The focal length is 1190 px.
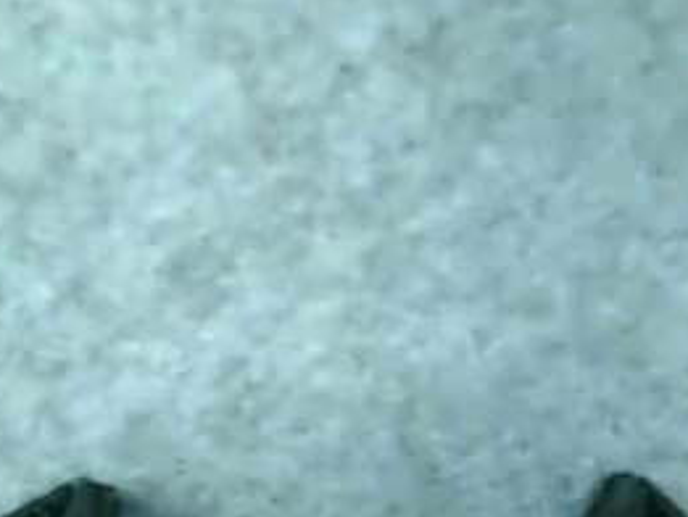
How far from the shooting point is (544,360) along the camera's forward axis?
0.111 meters

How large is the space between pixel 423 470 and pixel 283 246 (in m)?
0.027

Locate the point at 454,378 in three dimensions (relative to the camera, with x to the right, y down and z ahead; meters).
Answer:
(0.010, 0.011, 0.111)

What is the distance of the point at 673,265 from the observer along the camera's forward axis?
0.353 feet

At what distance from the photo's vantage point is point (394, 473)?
0.114 meters

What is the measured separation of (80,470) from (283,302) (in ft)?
0.086

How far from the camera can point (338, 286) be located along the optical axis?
0.346ft

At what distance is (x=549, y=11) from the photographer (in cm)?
9.7

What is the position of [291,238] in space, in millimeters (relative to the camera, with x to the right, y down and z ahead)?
(-5, -2, 103)

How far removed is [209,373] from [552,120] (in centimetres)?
3.7

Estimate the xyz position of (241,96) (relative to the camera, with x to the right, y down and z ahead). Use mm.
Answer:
(-8, -13, 97)

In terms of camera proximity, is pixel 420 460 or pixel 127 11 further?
pixel 420 460

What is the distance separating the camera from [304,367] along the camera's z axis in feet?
0.356

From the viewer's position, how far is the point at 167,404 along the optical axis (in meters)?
0.109

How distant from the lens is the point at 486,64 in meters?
0.098

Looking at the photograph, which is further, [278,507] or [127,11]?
[278,507]

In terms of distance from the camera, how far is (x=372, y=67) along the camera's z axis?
0.097m

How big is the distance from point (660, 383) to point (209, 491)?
0.141 feet

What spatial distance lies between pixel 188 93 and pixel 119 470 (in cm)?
3.8

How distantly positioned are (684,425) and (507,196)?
0.098 feet
